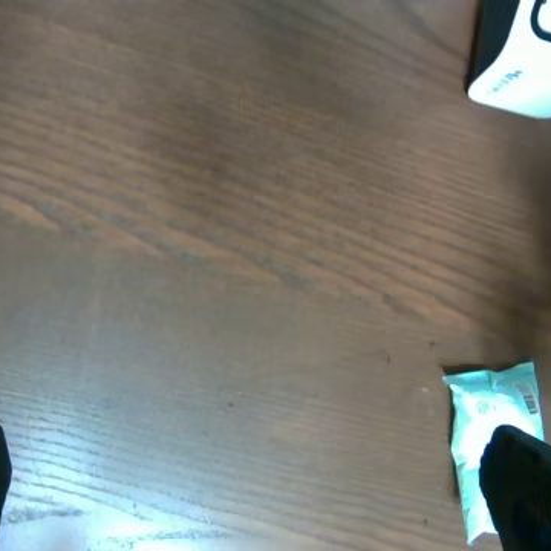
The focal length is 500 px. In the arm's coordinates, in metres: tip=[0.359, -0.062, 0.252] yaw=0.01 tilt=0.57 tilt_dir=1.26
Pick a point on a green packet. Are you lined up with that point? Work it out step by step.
Green packet: pixel (495, 395)
Where the gripper would land: (166, 353)
Offset right in the picture ≈ 0.259 m
Offset up in the picture ≈ -0.034 m
Picture right, in the arm's axes = (cos(yaw), sin(yaw)) = (cos(0.01), sin(0.01)) = (1.000, 0.010)
Picture up, in the arm's axes = (-sin(yaw), cos(yaw)) = (-0.010, 1.000)
Move = offset right × picture right + offset up × picture up = 0.259 × (1.000, 0.010) + (-0.034) × (-0.010, 1.000) = (0.259, -0.031) m
Goal = tip + move = (0.359, -0.062) + (0.259, -0.031) = (0.618, -0.093) m
Distance to move = √(0.259² + (-0.031)²) = 0.261 m
Lined up (within 0.02 m)? 0.261 ≥ 0.02, so no
